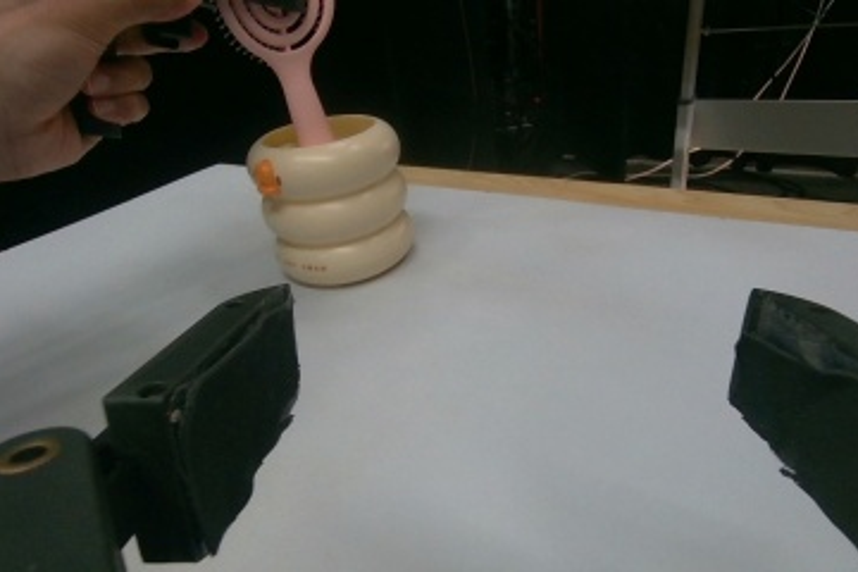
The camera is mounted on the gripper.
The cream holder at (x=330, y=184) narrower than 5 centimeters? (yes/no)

No

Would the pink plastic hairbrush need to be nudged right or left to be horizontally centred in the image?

Right

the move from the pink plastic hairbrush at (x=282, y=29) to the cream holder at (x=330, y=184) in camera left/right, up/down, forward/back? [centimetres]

2.6 centimeters right, 9.2 centimeters down and 1.1 centimeters forward

